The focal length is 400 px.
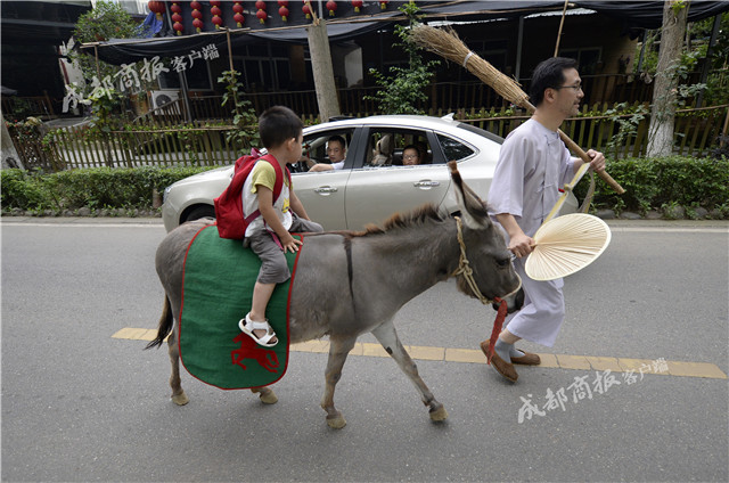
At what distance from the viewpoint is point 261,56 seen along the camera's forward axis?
15.4 m

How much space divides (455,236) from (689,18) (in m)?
8.82

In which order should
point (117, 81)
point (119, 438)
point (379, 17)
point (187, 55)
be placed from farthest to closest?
point (117, 81) → point (187, 55) → point (379, 17) → point (119, 438)

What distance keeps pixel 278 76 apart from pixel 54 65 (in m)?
12.1

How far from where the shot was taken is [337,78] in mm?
13227

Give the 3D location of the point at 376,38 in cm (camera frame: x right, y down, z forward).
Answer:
(41, -691, 1355)

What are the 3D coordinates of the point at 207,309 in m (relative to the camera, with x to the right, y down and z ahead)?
(-0.90, 0.39, 2.29)

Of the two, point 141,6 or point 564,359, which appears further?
point 141,6

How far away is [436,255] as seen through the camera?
2133 mm

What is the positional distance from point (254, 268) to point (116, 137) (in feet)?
33.7

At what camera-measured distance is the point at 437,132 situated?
4480 millimetres

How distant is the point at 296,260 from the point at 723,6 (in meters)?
9.61

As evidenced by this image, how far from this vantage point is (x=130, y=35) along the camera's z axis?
15.9 metres

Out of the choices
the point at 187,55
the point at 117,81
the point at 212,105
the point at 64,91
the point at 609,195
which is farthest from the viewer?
the point at 64,91

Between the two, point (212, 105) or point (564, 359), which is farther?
point (212, 105)

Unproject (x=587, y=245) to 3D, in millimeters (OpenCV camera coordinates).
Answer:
(1132, 20, 2025)

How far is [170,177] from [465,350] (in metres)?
7.02

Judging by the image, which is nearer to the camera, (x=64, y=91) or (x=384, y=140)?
(x=384, y=140)

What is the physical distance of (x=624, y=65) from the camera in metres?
13.0

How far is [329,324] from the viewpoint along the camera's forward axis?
2.22 metres

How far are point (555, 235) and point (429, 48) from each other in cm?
459

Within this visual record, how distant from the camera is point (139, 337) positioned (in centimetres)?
367

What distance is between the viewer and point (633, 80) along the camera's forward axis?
1035 cm
